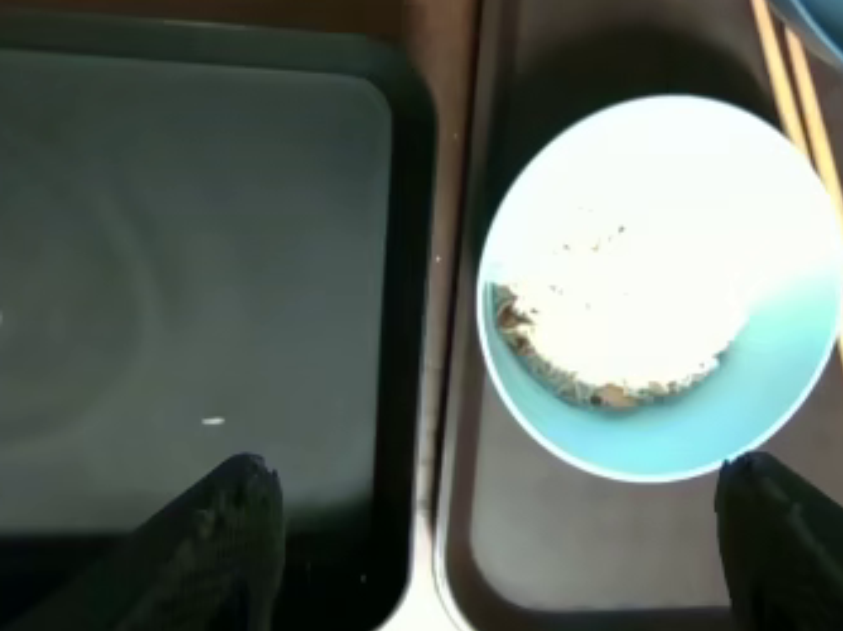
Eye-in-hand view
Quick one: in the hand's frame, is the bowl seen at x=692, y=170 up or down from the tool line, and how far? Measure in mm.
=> 38 millimetres down.
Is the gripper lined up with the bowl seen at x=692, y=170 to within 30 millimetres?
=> No.
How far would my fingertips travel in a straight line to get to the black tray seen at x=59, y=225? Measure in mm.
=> About 214 millimetres.
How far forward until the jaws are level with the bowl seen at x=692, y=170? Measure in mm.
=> About 182 millimetres.
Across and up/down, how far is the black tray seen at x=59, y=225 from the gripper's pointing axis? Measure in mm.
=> 137 millimetres to the left and 47 millimetres down.
